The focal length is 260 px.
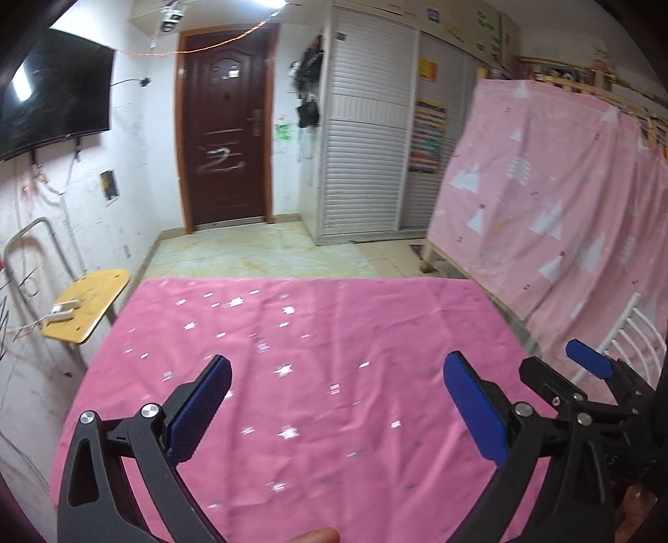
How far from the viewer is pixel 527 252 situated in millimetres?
1064

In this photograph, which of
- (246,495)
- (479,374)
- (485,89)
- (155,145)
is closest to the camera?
(246,495)

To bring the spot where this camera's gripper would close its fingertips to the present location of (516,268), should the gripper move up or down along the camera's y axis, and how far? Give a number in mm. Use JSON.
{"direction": "up", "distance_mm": 121}

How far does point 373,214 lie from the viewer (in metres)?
2.120

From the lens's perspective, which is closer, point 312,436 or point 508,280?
point 312,436

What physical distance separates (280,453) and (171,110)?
8.336ft

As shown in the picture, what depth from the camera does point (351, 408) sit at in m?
0.221

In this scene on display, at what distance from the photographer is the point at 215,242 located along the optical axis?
2082 millimetres

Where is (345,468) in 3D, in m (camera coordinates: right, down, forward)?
(0.008, 0.150, 0.171)

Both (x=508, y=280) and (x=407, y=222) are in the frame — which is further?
(x=407, y=222)

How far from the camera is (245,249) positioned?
6.600 feet

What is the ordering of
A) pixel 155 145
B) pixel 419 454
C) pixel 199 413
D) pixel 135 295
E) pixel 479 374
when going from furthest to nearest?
pixel 155 145 > pixel 135 295 > pixel 479 374 > pixel 419 454 > pixel 199 413

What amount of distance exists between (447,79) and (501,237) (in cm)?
161.3

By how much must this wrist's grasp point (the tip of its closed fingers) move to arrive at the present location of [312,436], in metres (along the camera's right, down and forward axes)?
(-0.020, 0.097, 0.064)

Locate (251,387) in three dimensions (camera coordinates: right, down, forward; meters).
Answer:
(-0.084, 0.101, 0.229)

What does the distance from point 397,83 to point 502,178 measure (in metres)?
1.123

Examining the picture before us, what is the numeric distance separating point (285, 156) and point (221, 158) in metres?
0.607

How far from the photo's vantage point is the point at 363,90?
57.90 inches

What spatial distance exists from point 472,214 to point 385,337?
139.5 cm

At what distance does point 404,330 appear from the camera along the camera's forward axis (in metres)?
0.315

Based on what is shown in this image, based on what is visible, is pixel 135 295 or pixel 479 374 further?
pixel 135 295

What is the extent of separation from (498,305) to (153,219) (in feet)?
9.299

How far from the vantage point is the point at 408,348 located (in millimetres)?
290

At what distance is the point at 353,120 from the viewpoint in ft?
5.240

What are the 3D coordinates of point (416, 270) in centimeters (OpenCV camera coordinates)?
(62.0, -10.7, 190.6)

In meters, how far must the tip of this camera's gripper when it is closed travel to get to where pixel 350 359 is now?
0.149

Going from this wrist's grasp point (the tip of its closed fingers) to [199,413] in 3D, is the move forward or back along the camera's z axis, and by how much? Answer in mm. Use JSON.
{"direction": "back", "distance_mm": 55}
